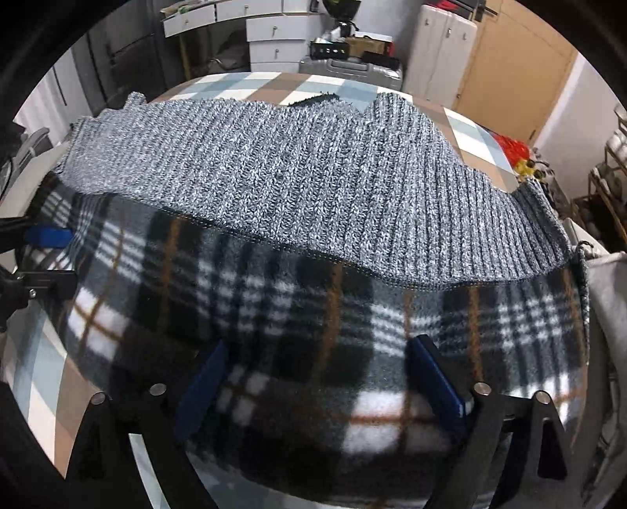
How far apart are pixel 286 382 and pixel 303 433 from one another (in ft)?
0.075

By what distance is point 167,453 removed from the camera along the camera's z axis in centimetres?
3.8

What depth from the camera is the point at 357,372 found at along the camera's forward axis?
3.72 inches

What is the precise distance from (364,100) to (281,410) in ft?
1.280

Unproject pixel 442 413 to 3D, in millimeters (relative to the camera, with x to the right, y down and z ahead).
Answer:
(44, 52, 70)

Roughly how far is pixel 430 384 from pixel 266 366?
2.64 inches

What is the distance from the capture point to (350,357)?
0.096 m

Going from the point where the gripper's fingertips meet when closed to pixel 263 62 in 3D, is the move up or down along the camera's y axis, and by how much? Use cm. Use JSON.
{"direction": "up", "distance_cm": 106.5}

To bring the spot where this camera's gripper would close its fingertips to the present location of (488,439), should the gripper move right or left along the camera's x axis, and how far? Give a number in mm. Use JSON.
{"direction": "right", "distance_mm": 44}

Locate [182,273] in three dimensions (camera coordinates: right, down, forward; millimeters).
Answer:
(-64, 2, 101)

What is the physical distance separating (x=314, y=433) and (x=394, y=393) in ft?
0.122

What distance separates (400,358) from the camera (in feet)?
0.327

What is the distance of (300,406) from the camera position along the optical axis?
8.7 cm

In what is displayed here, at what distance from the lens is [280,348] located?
9.7 cm

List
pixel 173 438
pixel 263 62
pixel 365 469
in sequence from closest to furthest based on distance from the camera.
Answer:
pixel 173 438, pixel 365 469, pixel 263 62

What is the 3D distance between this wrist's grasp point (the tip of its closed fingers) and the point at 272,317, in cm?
4.0

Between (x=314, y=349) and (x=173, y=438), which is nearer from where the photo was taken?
(x=173, y=438)

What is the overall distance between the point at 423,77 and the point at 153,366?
1.235 m

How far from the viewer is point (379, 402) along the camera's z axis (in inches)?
3.53

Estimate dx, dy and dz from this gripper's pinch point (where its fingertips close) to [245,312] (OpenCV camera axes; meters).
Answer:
(-0.033, -0.018, -0.029)

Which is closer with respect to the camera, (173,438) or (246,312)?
(173,438)

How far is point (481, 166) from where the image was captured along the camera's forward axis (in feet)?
0.800

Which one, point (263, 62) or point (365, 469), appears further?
point (263, 62)

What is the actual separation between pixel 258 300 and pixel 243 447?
63mm

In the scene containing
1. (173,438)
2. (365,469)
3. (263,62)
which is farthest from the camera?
(263,62)

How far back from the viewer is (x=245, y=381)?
9.1 centimetres

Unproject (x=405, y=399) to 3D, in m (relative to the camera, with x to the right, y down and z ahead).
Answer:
(0.036, 0.056, 0.090)
